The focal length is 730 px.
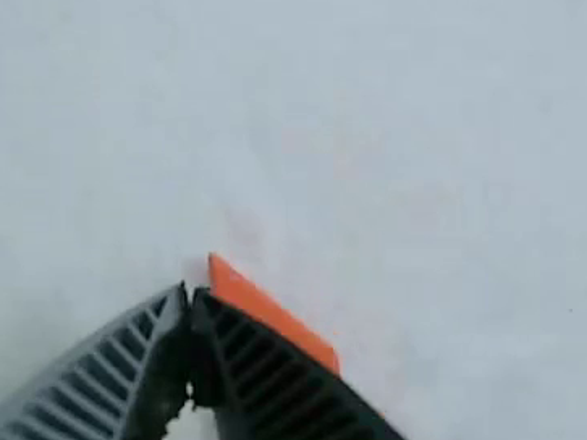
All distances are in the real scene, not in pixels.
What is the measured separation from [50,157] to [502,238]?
106 millimetres

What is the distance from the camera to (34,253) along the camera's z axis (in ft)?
0.530

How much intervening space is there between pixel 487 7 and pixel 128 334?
12.6cm

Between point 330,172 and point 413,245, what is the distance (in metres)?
0.025

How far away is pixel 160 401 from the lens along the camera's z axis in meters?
0.107

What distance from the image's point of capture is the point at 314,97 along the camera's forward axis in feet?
0.575

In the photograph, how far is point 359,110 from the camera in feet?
0.577

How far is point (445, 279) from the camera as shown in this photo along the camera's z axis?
172 millimetres

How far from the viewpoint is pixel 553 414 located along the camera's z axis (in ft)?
0.556

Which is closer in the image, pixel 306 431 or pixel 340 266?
pixel 306 431

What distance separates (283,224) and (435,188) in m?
0.037

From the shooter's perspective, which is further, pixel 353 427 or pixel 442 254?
pixel 442 254

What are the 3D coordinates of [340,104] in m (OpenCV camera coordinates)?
(0.011, -0.028, 0.176)

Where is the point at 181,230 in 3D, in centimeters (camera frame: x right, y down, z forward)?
(-2.6, 0.2, 16.6)

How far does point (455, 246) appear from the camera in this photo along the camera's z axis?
173 mm

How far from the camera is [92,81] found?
0.556 ft

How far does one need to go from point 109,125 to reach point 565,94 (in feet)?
0.362

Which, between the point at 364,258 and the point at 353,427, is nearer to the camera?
the point at 353,427

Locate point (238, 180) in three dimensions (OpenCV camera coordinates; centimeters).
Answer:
(-1.3, -0.9, 17.0)

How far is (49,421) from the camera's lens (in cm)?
9.3
